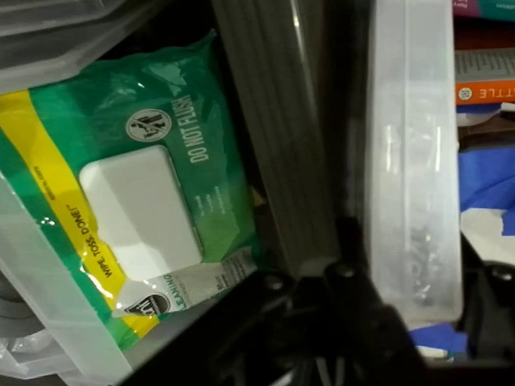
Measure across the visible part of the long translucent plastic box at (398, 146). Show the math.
Actual size ≈ 2.8 cm
Opposite edges: (365, 148), (458, 145)
Apparent size = √((458 - 365)² + (148 - 145)²) = 93 px
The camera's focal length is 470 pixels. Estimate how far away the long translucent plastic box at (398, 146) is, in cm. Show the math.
Depth = focal length · actual size / apparent size = 470 · 2.8 / 93 = 14.2 cm
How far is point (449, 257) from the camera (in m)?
0.136
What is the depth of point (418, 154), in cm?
14.2
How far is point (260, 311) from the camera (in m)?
0.107
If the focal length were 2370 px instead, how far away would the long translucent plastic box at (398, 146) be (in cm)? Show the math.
Depth = focal length · actual size / apparent size = 2370 · 2.8 / 93 = 71.4 cm
